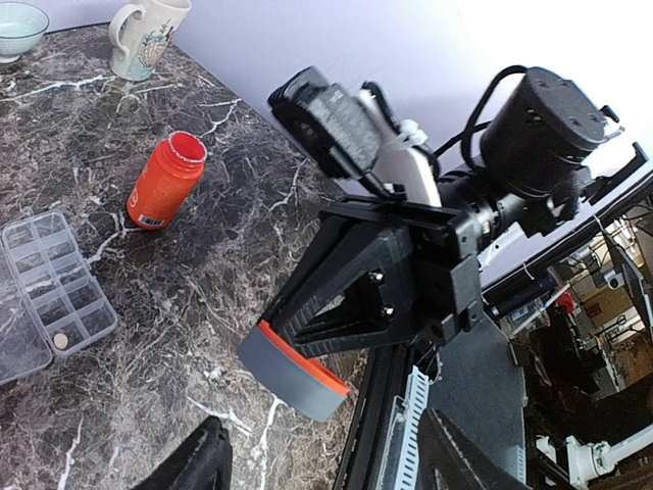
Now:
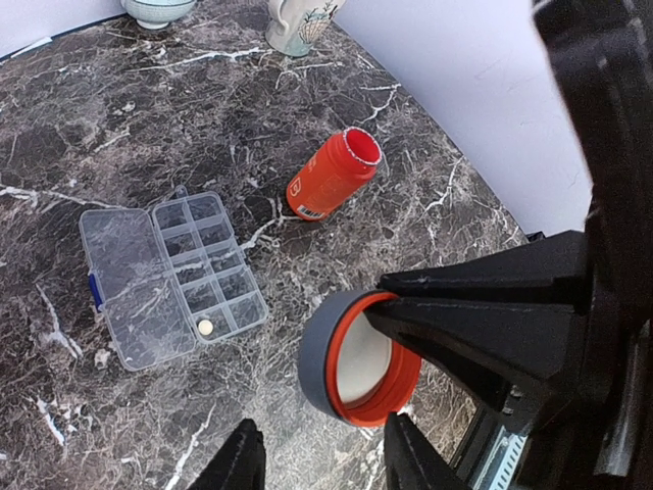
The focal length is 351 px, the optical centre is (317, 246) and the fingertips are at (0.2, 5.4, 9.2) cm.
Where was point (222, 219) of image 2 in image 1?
[67, 236]
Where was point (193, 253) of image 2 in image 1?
[42, 270]
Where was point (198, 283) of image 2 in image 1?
[49, 298]
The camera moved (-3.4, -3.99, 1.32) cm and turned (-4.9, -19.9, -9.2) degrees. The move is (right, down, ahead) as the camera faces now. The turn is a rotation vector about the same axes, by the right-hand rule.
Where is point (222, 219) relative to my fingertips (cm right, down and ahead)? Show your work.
Match in image 1: (67, 236)
Lens distortion: too large to triangulate
Depth ≈ 31.3 cm
Right of the camera ≈ -8.7 cm
Down from the camera ≈ -2.4 cm
From the fingertips = (right, down, depth) - fingertips = (-8.7, -2.4, 31.3) - (0.2, 5.4, 9.2) = (-8.9, -7.8, 22.1) cm
Is that point where the fingertips would close? no
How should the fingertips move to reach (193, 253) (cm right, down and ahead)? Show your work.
Match in image 1: (42, 270)
Lens distortion: too large to triangulate
Depth ≈ 28.7 cm
Right of the camera ≈ -10.6 cm
Down from the camera ≈ 0.6 cm
From the fingertips = (right, down, depth) - fingertips = (-10.6, 0.6, 28.7) - (0.2, 5.4, 9.2) = (-10.8, -4.8, 19.5) cm
Is that point where the fingertips would close? no
